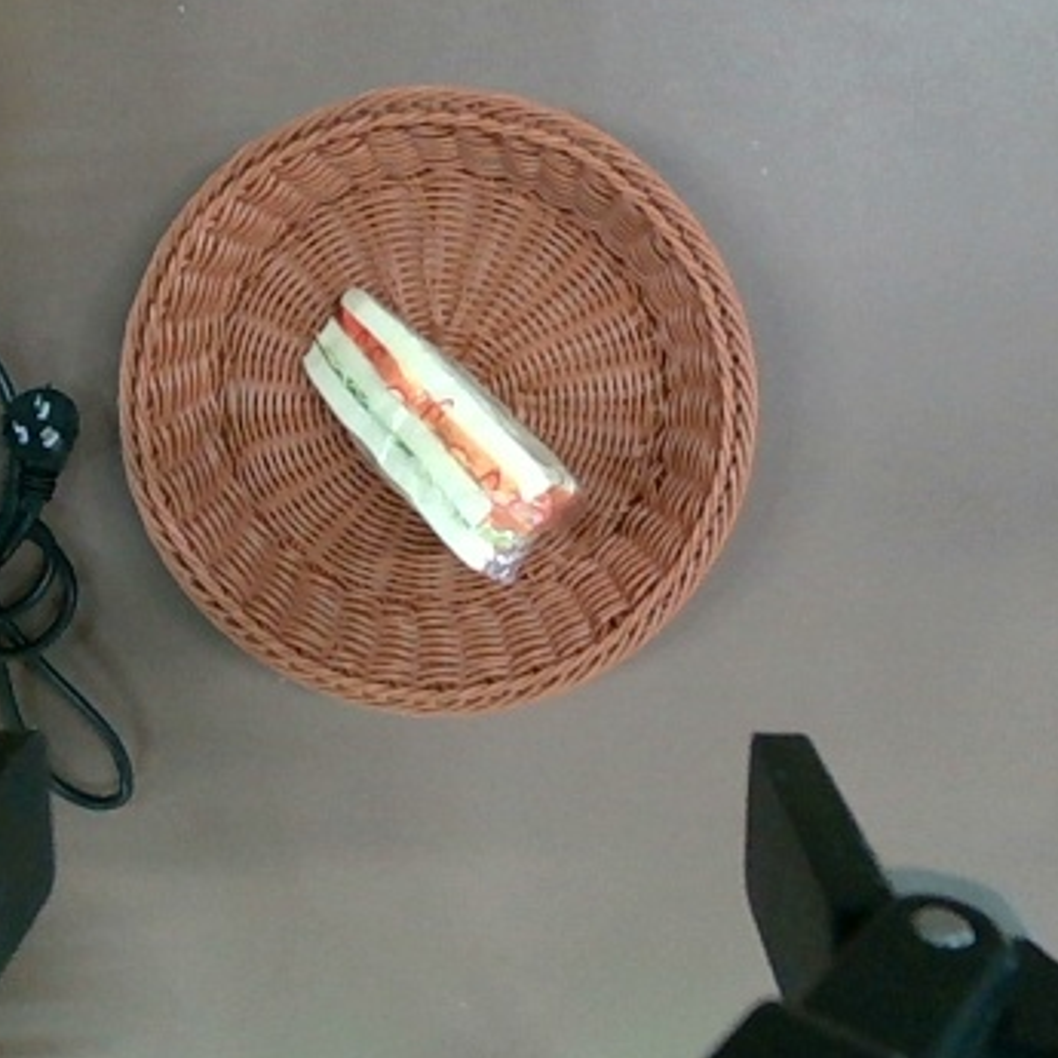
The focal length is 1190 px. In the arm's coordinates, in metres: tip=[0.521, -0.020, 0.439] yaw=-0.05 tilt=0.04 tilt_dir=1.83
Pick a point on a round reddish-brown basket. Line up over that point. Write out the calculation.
Round reddish-brown basket: at (231, 510)
Spot straight below the gripper: (477, 374)
Gap right in the picture ~ -0.124 m
Gap up in the picture ~ -0.071 m
Picture right, in the arm's axes = (cos(yaw), sin(yaw)) = (cos(-0.05), sin(-0.05)) = (0.999, -0.050)
Picture up, in the arm's axes = (-sin(yaw), cos(yaw)) = (0.050, 0.999)
Move = gap right * picture right + gap up * picture up = -0.124 * (0.999, -0.050) + (-0.071) * (0.050, 0.999) = (-0.127, -0.065) m
Target = tip + move = (0.521, -0.020) + (-0.127, -0.065) = (0.394, -0.085) m
Length of the move = sqrt((-0.127)**2 + (-0.065)**2) = 0.143 m
Lined up before the move (within 0.02 m)? 0.143 >= 0.02, so no
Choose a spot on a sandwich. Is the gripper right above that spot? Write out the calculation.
Sandwich: at (440, 437)
Spot straight below the gripper: (477, 374)
Gap right in the picture ~ -0.015 m
Gap up in the picture ~ -0.021 m
Picture right, in the arm's axes = (cos(yaw), sin(yaw)) = (cos(-0.05), sin(-0.05)) = (0.999, -0.050)
Picture up, in the arm's axes = (-sin(yaw), cos(yaw)) = (0.050, 0.999)
Move = gap right * picture right + gap up * picture up = -0.015 * (0.999, -0.050) + (-0.021) * (0.050, 0.999) = (-0.016, -0.020) m
Target = tip + move = (0.521, -0.020) + (-0.016, -0.020) = (0.505, -0.040) m
Length of the move = sqrt((-0.016)**2 + (-0.020)**2) = 0.026 m
Lined up (within 0.02 m)? 0.026 >= 0.02, so no
